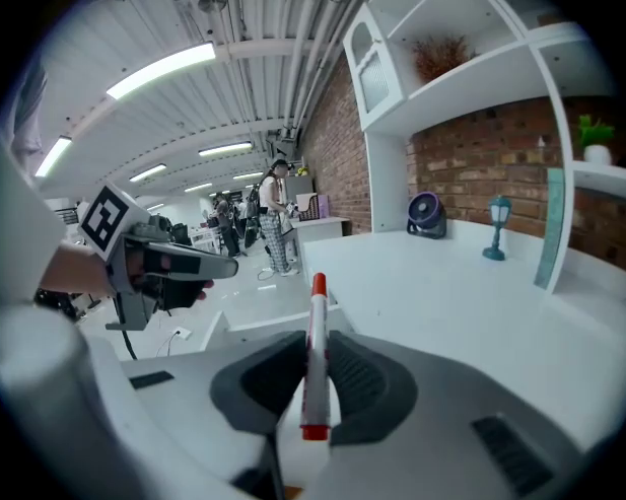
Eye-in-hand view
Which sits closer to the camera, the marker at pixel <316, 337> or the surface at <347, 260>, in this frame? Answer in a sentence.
Pretty sure it's the marker at pixel <316, 337>.

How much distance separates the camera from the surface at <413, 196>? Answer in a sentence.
The camera is 29.9in from the surface at <413, 196>.

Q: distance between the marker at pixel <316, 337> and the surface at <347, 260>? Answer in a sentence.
The distance is about 13.7in.

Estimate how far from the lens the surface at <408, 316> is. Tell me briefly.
Depth: 7.4in.

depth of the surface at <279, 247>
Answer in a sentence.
It's about 81.9in away.

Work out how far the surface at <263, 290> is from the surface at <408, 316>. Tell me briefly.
About 73.2in.

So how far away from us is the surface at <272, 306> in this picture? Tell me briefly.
59.2in from the camera.

